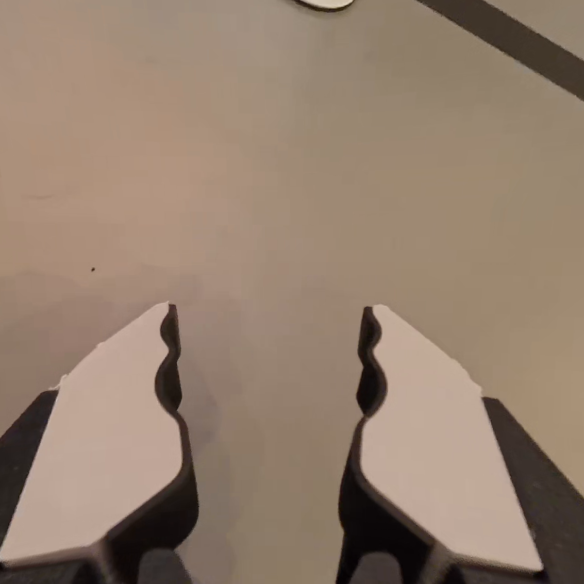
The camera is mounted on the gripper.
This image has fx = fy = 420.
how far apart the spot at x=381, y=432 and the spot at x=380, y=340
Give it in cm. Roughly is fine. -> 3 cm
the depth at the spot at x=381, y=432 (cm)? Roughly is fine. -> 8 cm
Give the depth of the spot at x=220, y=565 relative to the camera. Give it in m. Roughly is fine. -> 0.15 m
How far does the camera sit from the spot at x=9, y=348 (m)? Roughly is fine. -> 0.17 m
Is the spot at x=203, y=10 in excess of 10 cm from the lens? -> yes
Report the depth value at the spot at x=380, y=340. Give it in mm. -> 108 mm
